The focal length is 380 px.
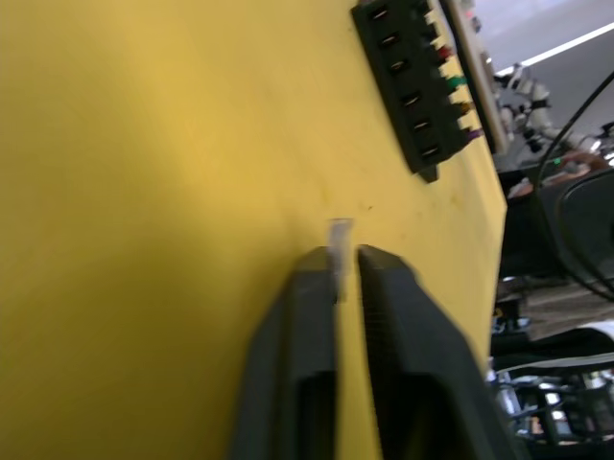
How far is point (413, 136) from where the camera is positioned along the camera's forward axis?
8.57 inches

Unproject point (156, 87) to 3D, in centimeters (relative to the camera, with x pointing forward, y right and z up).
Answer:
(8.5, -3.4, 3.2)

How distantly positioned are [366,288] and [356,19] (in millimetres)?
182

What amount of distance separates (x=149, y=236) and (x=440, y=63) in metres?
0.202

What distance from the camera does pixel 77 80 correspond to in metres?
0.071

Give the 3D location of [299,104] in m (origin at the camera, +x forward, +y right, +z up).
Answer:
(0.133, -0.003, 0.043)

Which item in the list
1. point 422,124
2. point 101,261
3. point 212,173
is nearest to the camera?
point 101,261

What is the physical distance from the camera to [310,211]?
0.119 m

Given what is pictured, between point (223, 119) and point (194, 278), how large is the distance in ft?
0.143

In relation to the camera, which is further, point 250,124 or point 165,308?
point 250,124

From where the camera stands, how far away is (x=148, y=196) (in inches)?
2.98

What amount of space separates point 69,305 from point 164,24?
0.227 feet

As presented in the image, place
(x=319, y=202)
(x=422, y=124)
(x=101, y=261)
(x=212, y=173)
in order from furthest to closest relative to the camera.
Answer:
(x=422, y=124), (x=319, y=202), (x=212, y=173), (x=101, y=261)

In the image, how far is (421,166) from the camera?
22.0cm

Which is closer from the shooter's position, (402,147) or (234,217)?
(234,217)

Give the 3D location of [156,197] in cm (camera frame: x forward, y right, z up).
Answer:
(7.7, -3.1, 0.6)

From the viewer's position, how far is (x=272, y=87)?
12.2 centimetres

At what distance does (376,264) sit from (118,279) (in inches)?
2.04

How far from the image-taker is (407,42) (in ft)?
0.677

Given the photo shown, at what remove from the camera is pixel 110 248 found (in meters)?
0.068

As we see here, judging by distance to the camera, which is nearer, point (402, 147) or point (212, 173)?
point (212, 173)

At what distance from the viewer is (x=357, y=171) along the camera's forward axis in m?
0.159
